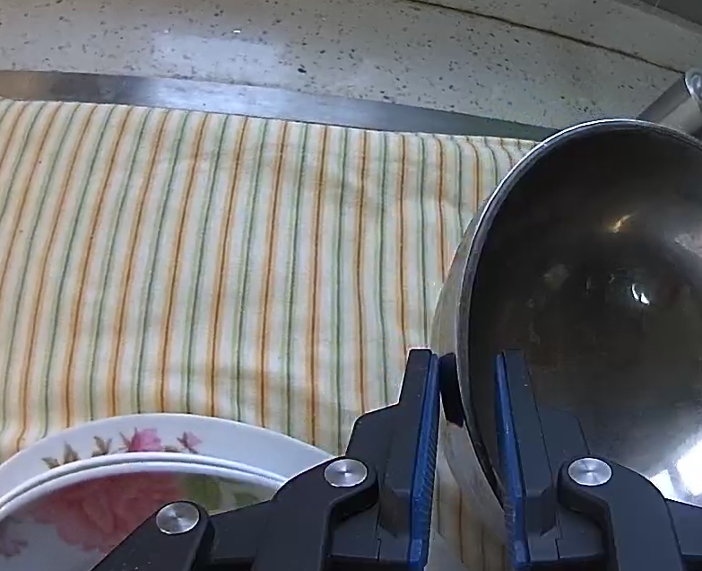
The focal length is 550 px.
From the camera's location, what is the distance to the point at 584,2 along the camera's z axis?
328 millimetres

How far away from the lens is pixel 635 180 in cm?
15.9

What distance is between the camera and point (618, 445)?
0.518 ft

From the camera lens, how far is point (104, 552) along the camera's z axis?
0.455 feet

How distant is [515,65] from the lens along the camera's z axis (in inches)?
13.40

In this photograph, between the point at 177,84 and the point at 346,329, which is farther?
the point at 177,84

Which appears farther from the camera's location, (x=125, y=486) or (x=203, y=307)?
(x=203, y=307)

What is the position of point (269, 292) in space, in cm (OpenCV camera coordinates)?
(-3.3, 0.3, 21.9)

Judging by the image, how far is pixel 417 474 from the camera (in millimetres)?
83

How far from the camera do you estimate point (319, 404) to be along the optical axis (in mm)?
205

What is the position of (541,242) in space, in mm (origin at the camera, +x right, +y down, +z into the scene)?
(58, -13, 160)

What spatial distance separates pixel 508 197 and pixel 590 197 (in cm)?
3.8

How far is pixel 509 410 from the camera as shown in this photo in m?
0.096

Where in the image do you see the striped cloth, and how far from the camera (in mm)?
(120, 255), 211 mm

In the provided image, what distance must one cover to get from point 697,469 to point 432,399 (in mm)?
117

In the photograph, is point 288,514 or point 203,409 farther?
point 203,409

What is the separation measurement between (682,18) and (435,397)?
411 millimetres

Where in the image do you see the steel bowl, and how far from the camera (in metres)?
(645, 309), 0.167 metres

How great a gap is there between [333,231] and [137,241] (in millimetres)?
84
